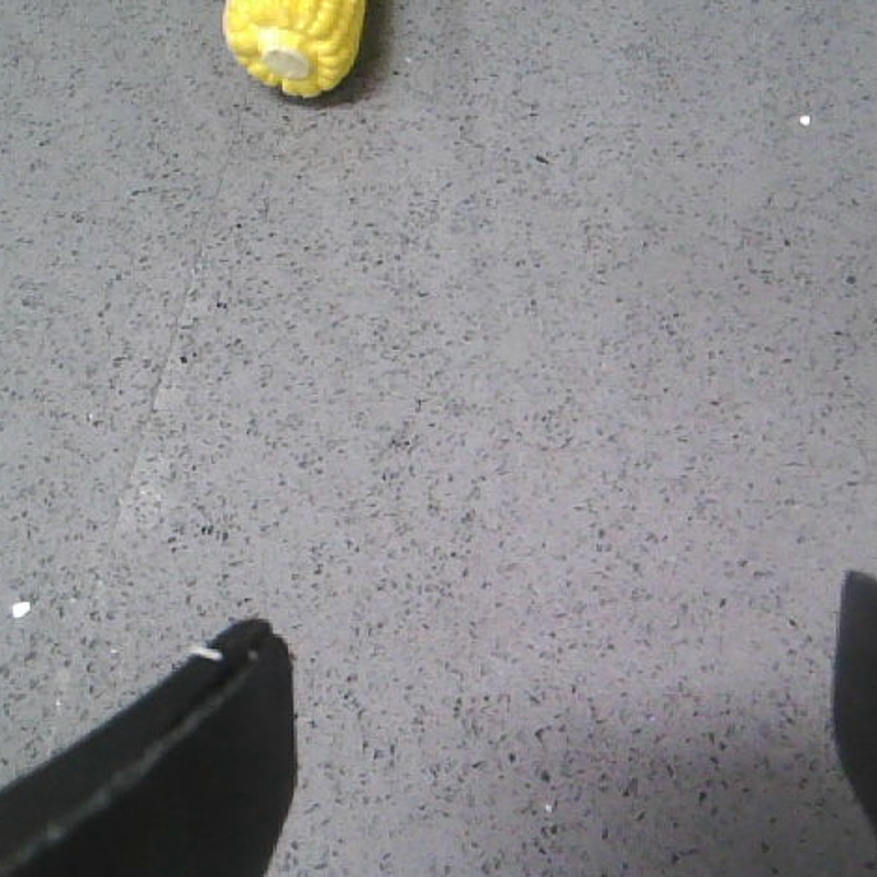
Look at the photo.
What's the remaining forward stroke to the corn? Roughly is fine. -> approximately 11 in
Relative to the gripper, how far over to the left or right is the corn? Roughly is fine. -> left 4 in
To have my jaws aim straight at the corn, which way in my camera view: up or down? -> up
